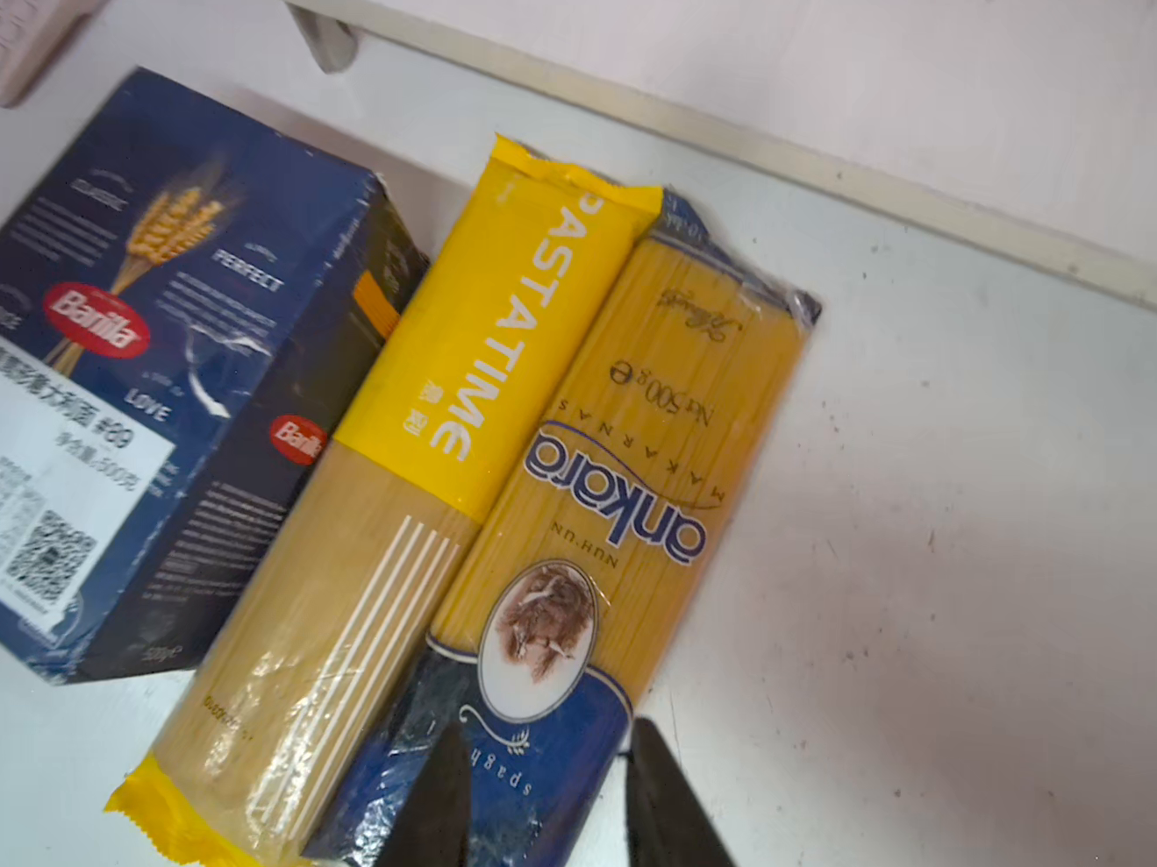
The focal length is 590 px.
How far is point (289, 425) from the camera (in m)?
0.225
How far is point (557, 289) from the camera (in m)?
0.247
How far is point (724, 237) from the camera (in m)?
0.279
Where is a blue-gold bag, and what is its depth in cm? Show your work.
Pixel: (603, 456)
Endpoints: (484, 525), (678, 625)
Size in the image = √((678 − 484)² + (625 − 525)²) = 218 px
True size ≈ 8.1 cm
Depth = focal length × true size / size in the image = 590 × 8.1 / 218 = 21.9 cm
